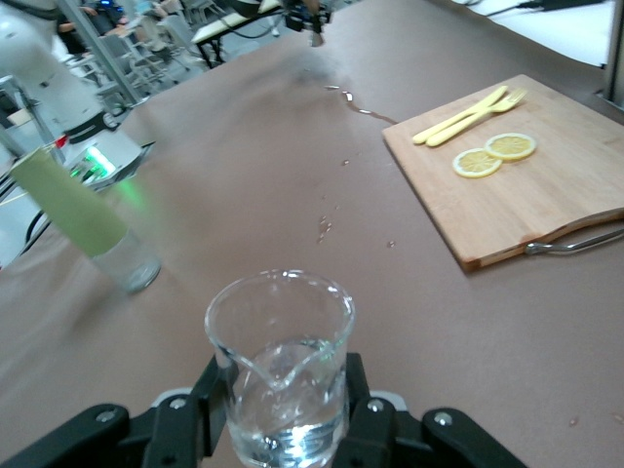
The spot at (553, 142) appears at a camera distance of 17.9 inches.
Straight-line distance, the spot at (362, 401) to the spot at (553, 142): 18.3 inches.
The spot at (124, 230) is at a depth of 22.0 inches.
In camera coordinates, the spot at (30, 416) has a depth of 18.7 inches.
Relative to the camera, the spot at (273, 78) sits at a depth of 44.8 inches.
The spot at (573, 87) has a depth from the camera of 21.4 inches.
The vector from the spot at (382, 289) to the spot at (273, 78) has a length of 36.3 inches.
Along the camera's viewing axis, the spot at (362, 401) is 4.7 inches out.
